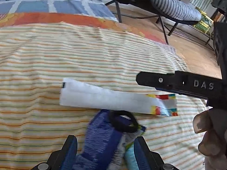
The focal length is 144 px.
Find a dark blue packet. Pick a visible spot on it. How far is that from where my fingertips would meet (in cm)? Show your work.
Where the fingertips would meet: pixel (104, 140), depth ≈ 13.1 cm
Dark blue packet: pixel (97, 154), depth ≈ 14.3 cm
Ahead = object depth - fingertip depth = 14.3 - 13.1 = 1.2 cm
Right of the fingertips ≈ -0.7 cm
Down from the fingertips ≈ 1.8 cm
Total distance = sqrt(ahead^2 + right^2 + down^2) = sqrt(1.2^2 + (-0.7)^2 + 1.8^2) = 2.3 cm
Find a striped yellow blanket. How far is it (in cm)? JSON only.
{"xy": [11, 96], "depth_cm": 16.3}
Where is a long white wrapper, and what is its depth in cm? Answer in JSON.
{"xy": [111, 100], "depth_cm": 18.9}
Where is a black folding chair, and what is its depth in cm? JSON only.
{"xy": [145, 0], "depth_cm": 66.4}
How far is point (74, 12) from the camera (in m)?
0.43
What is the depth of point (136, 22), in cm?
135.3
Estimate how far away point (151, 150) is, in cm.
19.3
